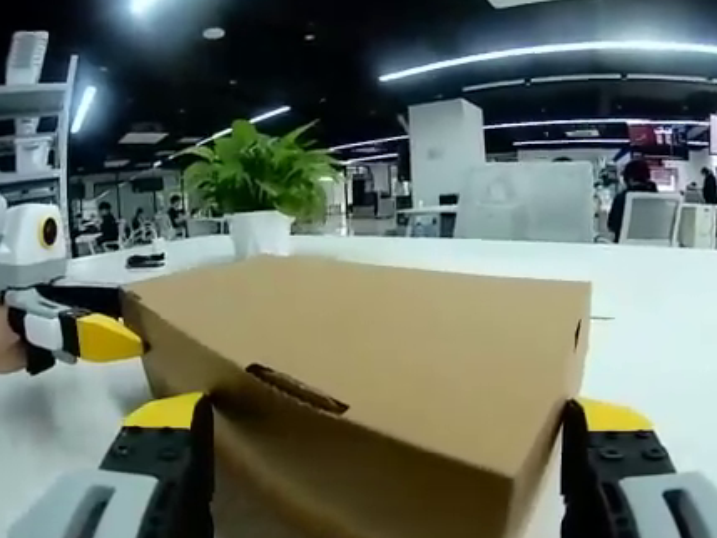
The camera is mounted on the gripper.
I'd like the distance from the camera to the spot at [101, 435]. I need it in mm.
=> Estimated at 184mm.
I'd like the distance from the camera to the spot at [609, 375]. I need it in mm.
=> Estimated at 224mm.
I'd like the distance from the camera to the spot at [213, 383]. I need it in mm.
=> Estimated at 118mm.
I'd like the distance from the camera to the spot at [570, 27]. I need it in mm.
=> Estimated at 2308mm.
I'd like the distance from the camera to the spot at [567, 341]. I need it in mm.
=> Estimated at 100mm.
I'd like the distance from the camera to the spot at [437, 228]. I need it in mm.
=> Estimated at 4311mm.
